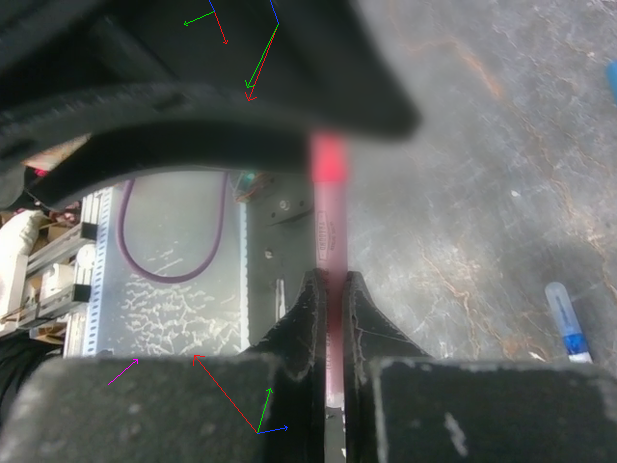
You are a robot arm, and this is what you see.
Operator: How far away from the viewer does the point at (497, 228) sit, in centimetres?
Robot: 28.8
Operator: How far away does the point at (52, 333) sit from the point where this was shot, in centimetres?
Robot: 90.6
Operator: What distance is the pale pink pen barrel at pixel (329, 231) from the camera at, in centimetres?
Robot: 14.1
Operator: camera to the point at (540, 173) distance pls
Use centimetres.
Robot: 27.6
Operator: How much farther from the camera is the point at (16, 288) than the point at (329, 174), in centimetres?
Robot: 71.7
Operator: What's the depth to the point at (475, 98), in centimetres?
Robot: 32.2
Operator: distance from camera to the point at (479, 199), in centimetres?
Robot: 30.1
